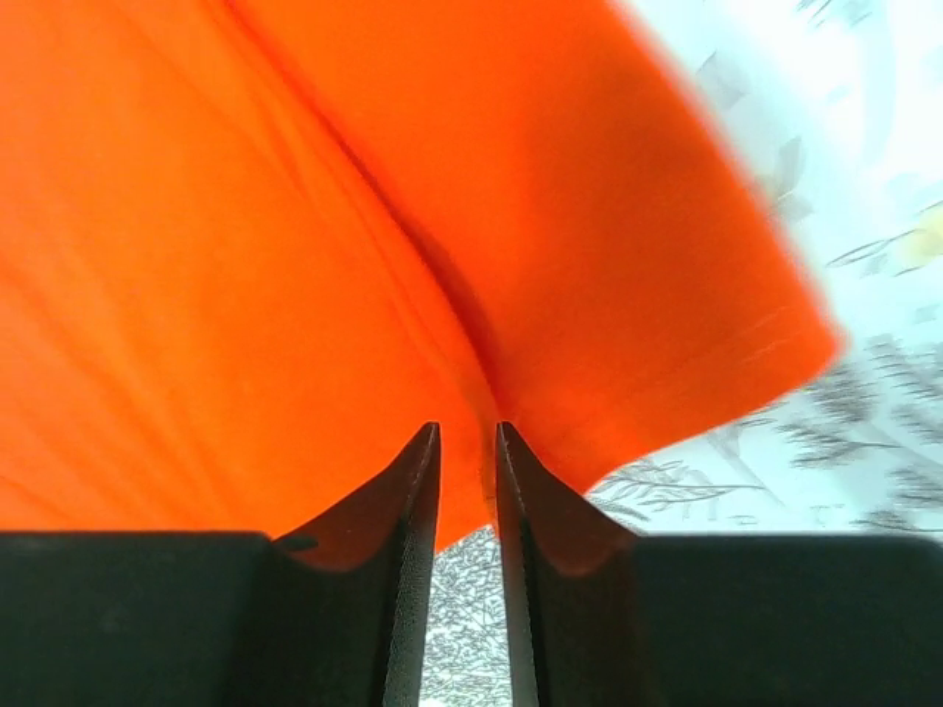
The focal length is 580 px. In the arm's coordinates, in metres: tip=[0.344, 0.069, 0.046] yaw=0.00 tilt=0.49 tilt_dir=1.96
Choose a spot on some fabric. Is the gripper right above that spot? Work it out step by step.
Fabric: pixel (305, 231)
Where the gripper would land: (485, 388)
Gap right in the image ≈ -0.054 m
Gap up in the image ≈ 0.044 m
Image right, in the arm's axes = (cos(yaw), sin(yaw)) = (cos(0.00), sin(0.00)) = (1.000, 0.000)
Image up, in the arm's axes = (-sin(yaw), cos(yaw)) = (0.000, 1.000)
Move = gap right * image right + gap up * image up = -0.054 * (1.000, 0.000) + 0.044 * (0.000, 1.000) = (-0.054, 0.044) m
Target = tip + move = (0.344, 0.069) + (-0.054, 0.044) = (0.290, 0.113) m
Distance to move = sqrt((-0.054)^2 + 0.044^2) = 0.070 m
Lined up (within 0.02 m)? 0.070 >= 0.02, so no
